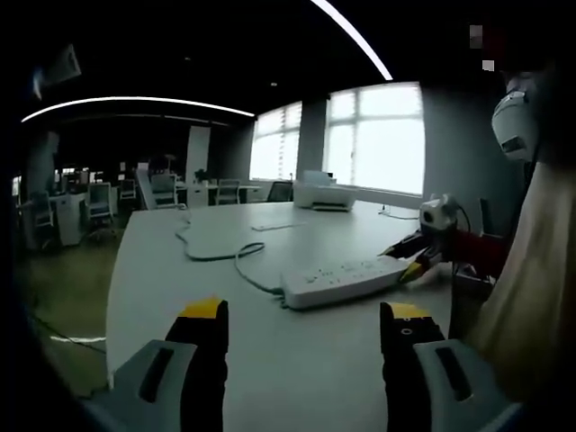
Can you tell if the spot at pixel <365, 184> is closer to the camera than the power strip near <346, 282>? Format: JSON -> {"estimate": false}
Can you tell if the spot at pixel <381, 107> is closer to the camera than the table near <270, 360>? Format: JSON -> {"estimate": false}
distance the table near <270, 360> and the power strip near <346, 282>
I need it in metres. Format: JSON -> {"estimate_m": 0.153}
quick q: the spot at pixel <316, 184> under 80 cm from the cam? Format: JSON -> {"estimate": false}
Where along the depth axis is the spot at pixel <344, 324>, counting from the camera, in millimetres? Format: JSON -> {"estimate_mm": 207}
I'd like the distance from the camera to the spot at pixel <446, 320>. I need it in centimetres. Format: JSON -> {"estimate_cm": 18.1}
